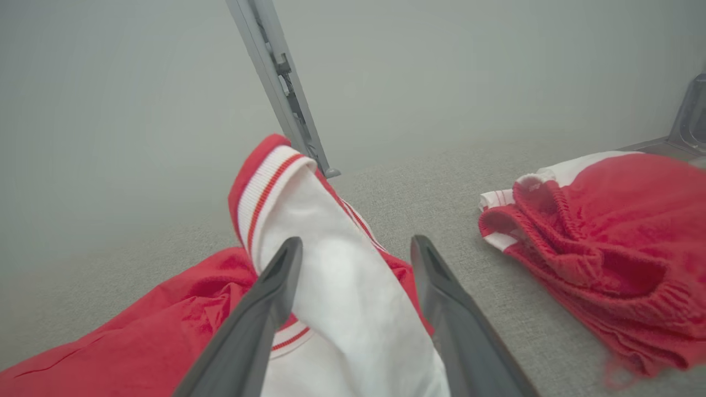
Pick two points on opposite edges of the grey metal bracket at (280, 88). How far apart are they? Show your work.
Real span ≈ 7.3 cm
Edges: (267, 94), (299, 80)
Apparent span = √((299 − 267)² + (94 − 80)²) = 35 px
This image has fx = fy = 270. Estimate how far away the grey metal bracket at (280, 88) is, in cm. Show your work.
Depth = focal length × real span / apparent span = 270 × 7.3 / 35 = 56.3 cm
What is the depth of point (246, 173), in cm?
10.8
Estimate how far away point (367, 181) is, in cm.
34.4
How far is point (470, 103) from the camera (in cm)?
62.2
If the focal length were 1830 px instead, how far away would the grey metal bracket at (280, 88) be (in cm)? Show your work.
Depth = focal length × real span / apparent span = 1830 × 7.3 / 35 = 381.7 cm
